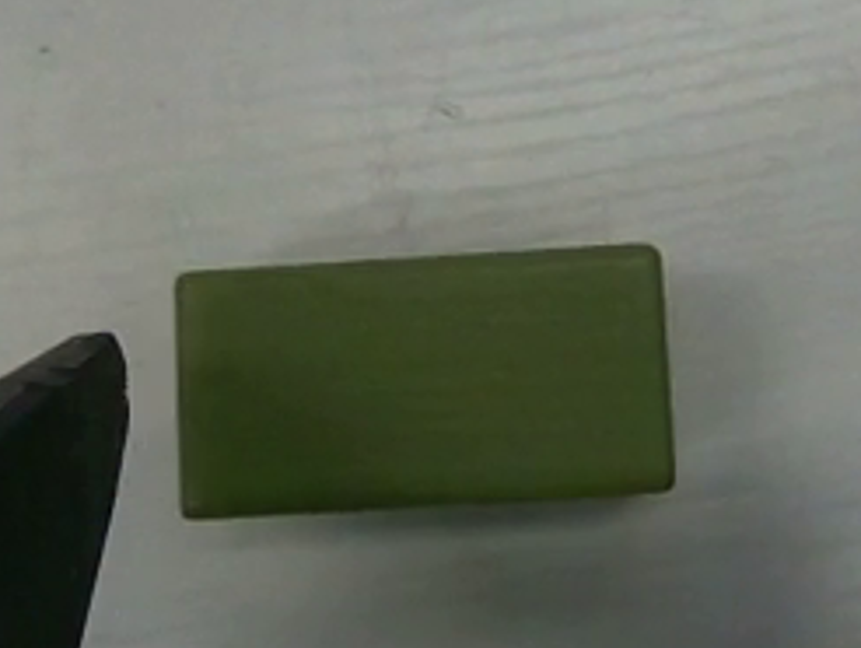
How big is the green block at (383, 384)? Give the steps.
Actual size ≈ 5.7 cm
Edge pixels: (179, 396), (665, 368)
Apparent size = √((665 - 179)² + (396 - 368)²) = 487 px
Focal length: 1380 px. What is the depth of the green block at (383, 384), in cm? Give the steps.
Depth = focal length × actual size / apparent size = 1380 × 5.7 / 487 = 16.2 cm
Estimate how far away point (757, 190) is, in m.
0.196
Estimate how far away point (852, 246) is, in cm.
19.5
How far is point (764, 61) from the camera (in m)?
0.198
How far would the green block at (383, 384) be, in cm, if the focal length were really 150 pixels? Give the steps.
Depth = focal length × actual size / apparent size = 150 × 5.7 / 487 = 1.8 cm
